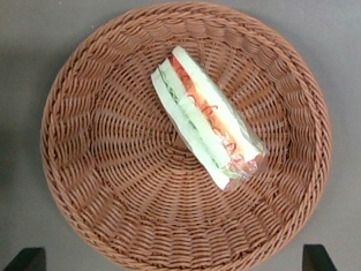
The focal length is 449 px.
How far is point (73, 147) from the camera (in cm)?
47.2
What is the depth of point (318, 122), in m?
0.447
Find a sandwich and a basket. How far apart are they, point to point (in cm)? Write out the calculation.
Sandwich: at (208, 118), depth ≈ 39.8 cm
Basket: at (108, 183), depth ≈ 50.1 cm
Gap across the image ≈ 14.5 cm
Depth gap = 50.1 - 39.8 = 10.3 cm
Total distance = sqrt(gap across the image^2 + depth gap^2) = sqrt(14.5^2 + 10.3^2) = 17.8 cm
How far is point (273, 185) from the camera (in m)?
0.494
